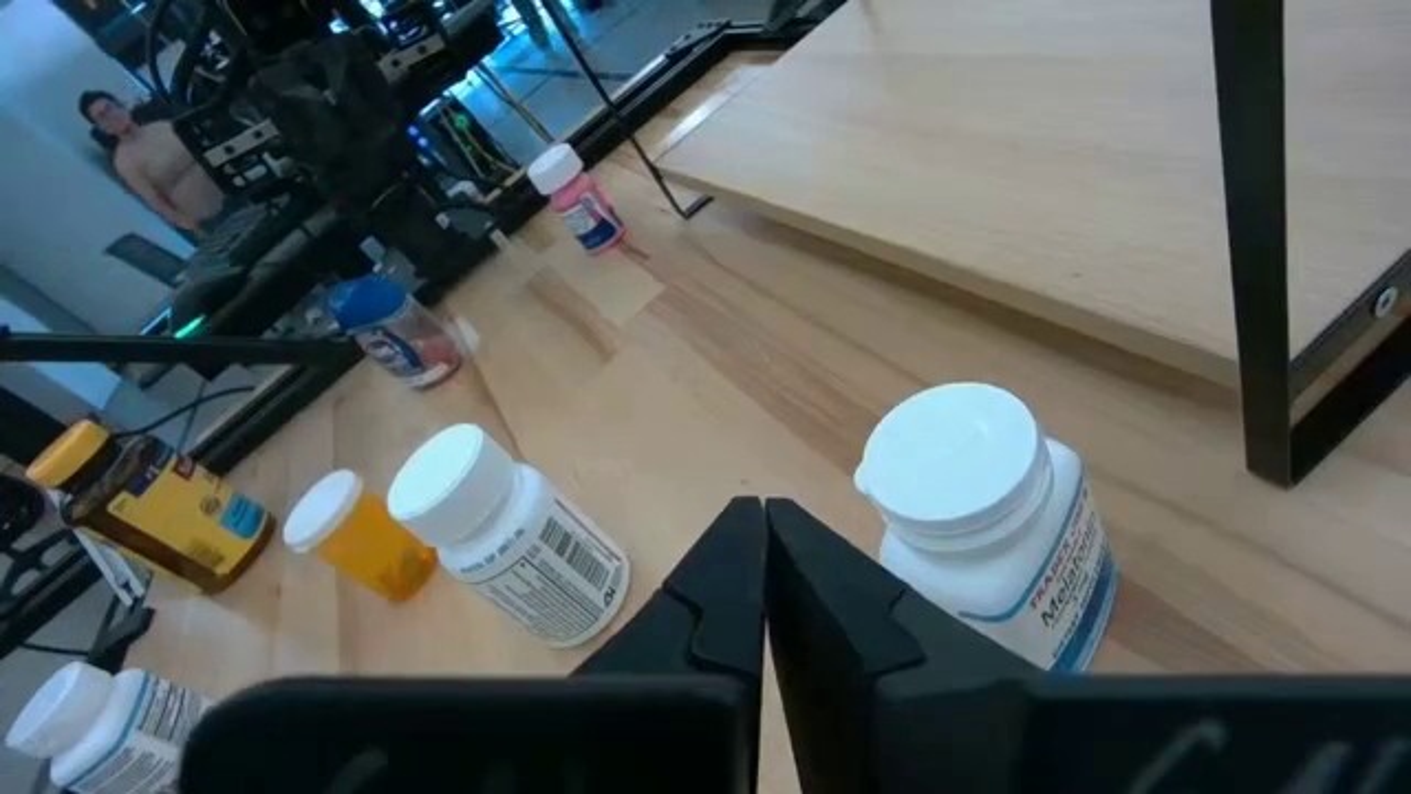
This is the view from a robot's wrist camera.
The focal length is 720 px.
1. Measure the small white-capped bottle near (525, 550) for me, longest side. Tell me briefly.
At full length, the small white-capped bottle near (525, 550) measures close to 4.0 in.
2. How wide is the white cap near (453, 484), for grasping purposes? Tell me briefly.
A gripper closing on the white cap near (453, 484) needs an opening of about 1.6 in.
3. Does the width of the yellow-capped bottle near (148, 499) exceed 5.1 in? (yes/no)
No
4. Please tell me the depth of the small white-capped bottle near (525, 550) as seen from the camera. Tell me briefly.
From the lens, the small white-capped bottle near (525, 550) is about 10.3 in away.
5. Ignore everything else; how wide is the small white-capped bottle near (525, 550)? Tell me briefly.
The small white-capped bottle near (525, 550) is roughly 1.8 in across.
